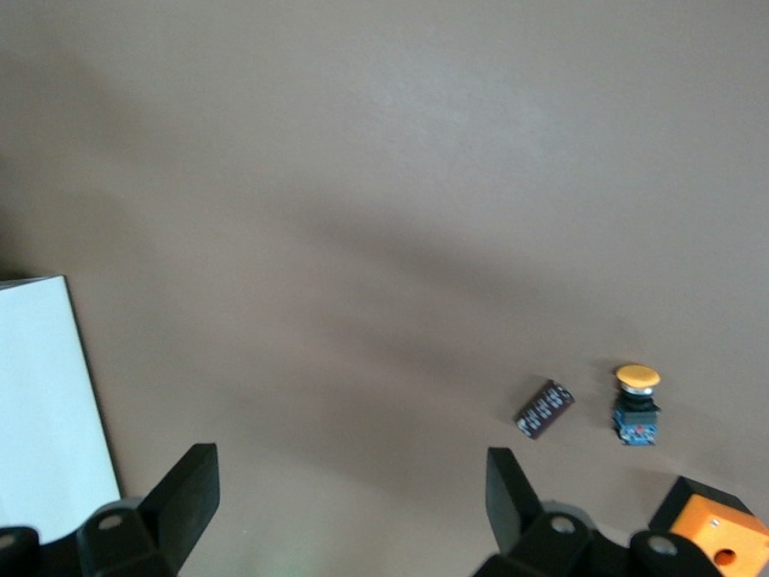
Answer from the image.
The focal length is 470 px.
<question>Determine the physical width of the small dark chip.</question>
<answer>About 3.3 centimetres.</answer>
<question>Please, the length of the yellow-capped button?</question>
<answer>About 8.4 centimetres.</answer>
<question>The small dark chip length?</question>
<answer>About 6.4 centimetres.</answer>
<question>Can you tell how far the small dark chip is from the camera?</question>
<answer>About 48.8 centimetres.</answer>
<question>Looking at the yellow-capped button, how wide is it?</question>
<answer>About 3.9 centimetres.</answer>
